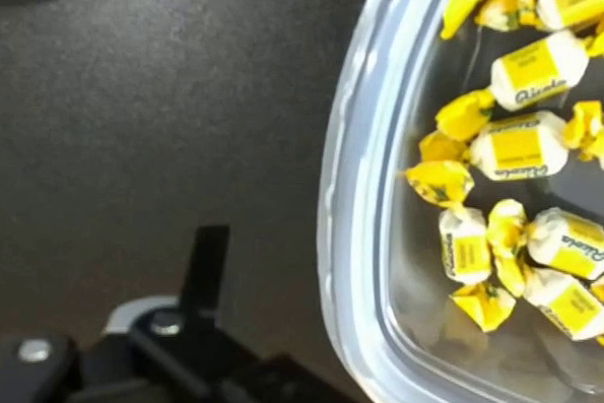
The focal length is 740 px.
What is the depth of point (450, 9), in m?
0.20
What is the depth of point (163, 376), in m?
0.11
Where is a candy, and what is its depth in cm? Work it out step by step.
Position in the image: (567, 246)
Opposite edges: (559, 270), (581, 217)
Size in pixels = sqrt((581 - 559)^2 + (270 - 217)^2) = 57 px
Real size: about 1.7 cm
Distance = focal length * real size / size in pixels = 740 * 1.7 / 57 = 22.1 cm
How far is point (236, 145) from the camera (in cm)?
23.7
